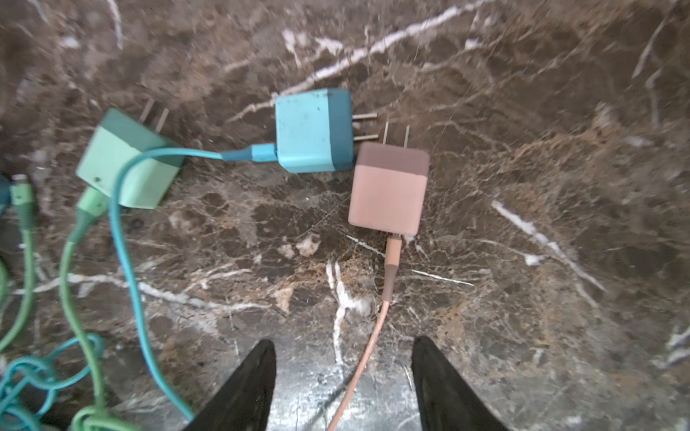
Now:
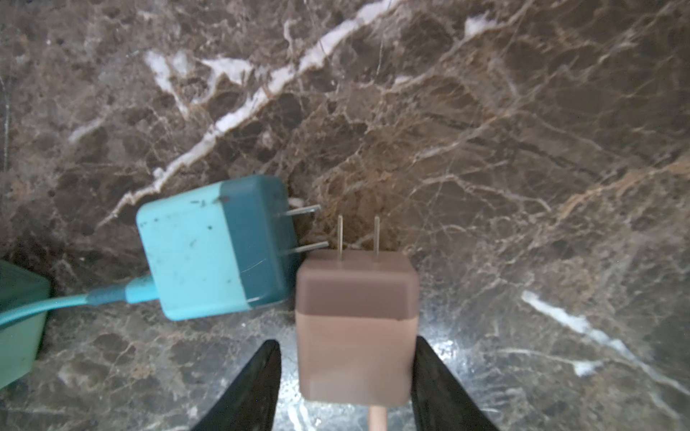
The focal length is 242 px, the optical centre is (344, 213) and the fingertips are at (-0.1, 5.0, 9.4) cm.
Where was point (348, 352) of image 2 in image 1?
[386, 189]
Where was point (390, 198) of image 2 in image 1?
[414, 130]
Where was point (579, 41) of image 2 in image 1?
[527, 60]
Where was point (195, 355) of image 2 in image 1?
[269, 216]
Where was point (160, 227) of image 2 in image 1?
[289, 105]
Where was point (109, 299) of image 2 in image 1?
[236, 156]
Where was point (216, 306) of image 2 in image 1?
[312, 157]
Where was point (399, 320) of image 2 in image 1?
[417, 172]
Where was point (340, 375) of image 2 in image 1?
[378, 204]
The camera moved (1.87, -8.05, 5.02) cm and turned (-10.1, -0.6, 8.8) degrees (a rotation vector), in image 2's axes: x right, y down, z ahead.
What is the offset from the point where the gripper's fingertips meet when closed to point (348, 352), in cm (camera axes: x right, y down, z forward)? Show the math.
Same point in image 1: (386, 189)
Lens distortion: small
Without the rotation = (386, 189) rotated by (10.1, 0.6, -8.8) degrees = (383, 138)
Shift in y = 138 - 352 = -214 px
Pixels from centre = 138 - 213 = -75 px
Depth = (focal length * move down - pixels from centre * move ahead) / shift = (242 * (-8.05) - (-75) * 5.02) / (-214) = (-1948.1 - (-376.5)) / (-214) = -1571.6 / (-214) = 7.3 cm
Right of the camera ≈ 0.1 cm
Down from the camera ≈ 4.0 cm
From the fingertips = (right, down, depth) - fingertips = (0.1, 4.0, 7.3) - (-0.1, 5.0, 9.4) = (0.2, -1.0, -2.1) cm
Between the fingers? no
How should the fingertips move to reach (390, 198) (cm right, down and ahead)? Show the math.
Same point in image 1: (414, 130)
Lens distortion: small
Without the rotation = (414, 130) rotated by (10.1, 0.6, -8.8) degrees = (405, 67)
Shift in y = 67 - 198 = -131 px
Pixels from centre = 67 - 213 = -146 px
Depth = (focal length * move down - pixels from centre * move ahead) / shift = (242 * (-8.05) - (-146) * 5.02) / (-131) = (-1948.1 - (-732.92)) / (-131) = -1215.18 / (-131) = 9.3 cm
Right of the camera = (x - centre x) * depth / focal length = (390 - 344) * 9.3 / 242 = 1.8 cm
Down from the camera = (y - centre y) * depth / focal length = (198 - 213) * 9.3 / 242 = -0.6 cm
From the fingertips = (right, down, depth) - fingertips = (1.8, -0.6, 9.3) - (-0.1, 5.0, 9.4) = (1.9, -5.6, -0.1) cm
Between the fingers? no
